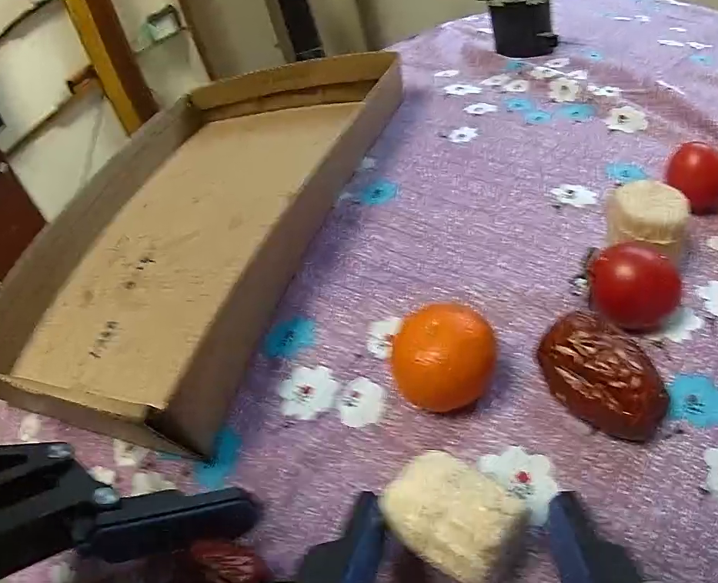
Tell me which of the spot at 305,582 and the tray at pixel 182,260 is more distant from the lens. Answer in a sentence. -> Between the spot at 305,582 and the tray at pixel 182,260, the more distant from the lens is the tray at pixel 182,260.
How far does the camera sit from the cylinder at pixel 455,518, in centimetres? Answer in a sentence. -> The distance between the lens and the cylinder at pixel 455,518 is 9.7 cm.
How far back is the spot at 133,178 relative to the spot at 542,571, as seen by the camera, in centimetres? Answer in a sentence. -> The extra depth of the spot at 133,178 over the spot at 542,571 is 24.5 cm.
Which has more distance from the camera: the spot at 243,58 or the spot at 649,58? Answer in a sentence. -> Between the spot at 649,58 and the spot at 243,58, the object deeper in the scene is the spot at 243,58.
